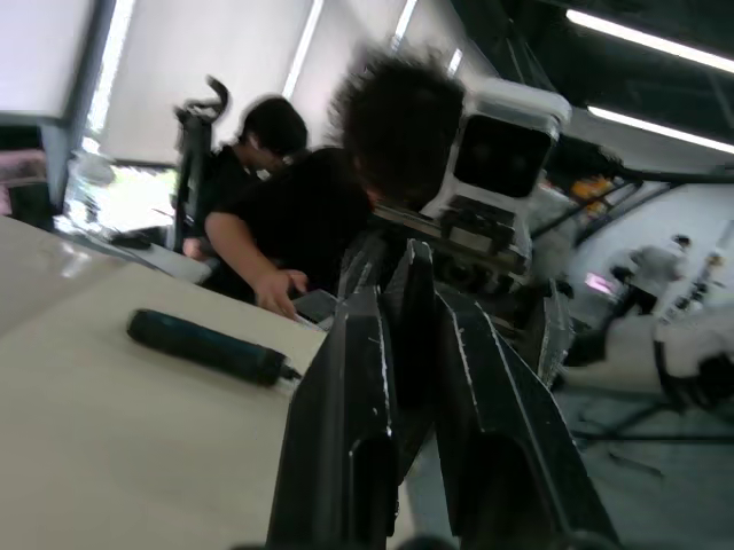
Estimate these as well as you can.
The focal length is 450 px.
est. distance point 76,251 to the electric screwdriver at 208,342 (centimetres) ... 30.5
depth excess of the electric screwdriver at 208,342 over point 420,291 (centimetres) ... 40.1
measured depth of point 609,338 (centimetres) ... 36.0
